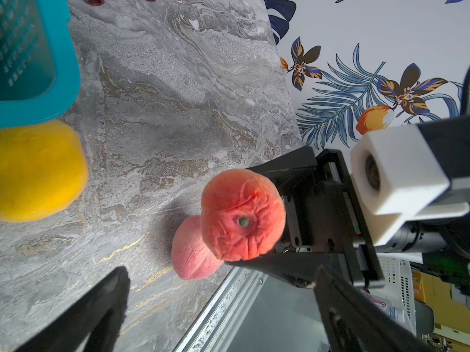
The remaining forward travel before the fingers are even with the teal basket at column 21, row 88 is 107 millimetres.
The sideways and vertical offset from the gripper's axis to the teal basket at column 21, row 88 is 164 millimetres to the left and 69 millimetres up.
